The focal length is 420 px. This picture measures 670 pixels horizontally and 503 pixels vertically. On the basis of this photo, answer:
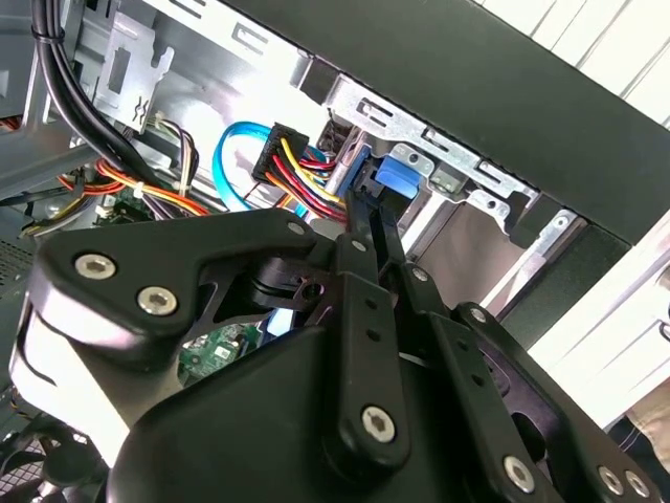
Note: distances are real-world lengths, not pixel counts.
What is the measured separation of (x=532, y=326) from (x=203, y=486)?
0.148m

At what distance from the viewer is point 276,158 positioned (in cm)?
16.5

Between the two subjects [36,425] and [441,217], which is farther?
[36,425]

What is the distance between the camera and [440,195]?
163mm

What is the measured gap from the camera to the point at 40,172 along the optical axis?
23.6cm

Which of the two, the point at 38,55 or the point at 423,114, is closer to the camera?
the point at 423,114

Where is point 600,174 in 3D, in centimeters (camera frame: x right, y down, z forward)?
(8.9, -2.5, 13.7)

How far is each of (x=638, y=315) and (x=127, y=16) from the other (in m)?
0.445

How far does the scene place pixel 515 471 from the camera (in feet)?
0.213

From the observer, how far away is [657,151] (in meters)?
0.133

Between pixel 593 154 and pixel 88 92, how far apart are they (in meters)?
0.322

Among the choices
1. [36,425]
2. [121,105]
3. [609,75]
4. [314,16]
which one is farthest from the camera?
[36,425]

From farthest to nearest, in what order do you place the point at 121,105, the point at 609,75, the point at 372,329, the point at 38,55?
the point at 609,75
the point at 121,105
the point at 38,55
the point at 372,329

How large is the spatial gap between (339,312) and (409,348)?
0.027 m

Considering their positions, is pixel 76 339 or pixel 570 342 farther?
pixel 570 342

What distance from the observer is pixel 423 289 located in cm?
12.0

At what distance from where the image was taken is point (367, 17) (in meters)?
0.124

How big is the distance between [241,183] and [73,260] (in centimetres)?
27.3

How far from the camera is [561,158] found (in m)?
0.136

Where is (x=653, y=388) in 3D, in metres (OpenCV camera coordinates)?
(0.300, 0.131, 0.385)

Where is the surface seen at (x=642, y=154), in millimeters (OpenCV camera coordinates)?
(100, -31, 133)

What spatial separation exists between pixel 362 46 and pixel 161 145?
0.240 m

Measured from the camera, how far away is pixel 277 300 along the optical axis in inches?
4.45
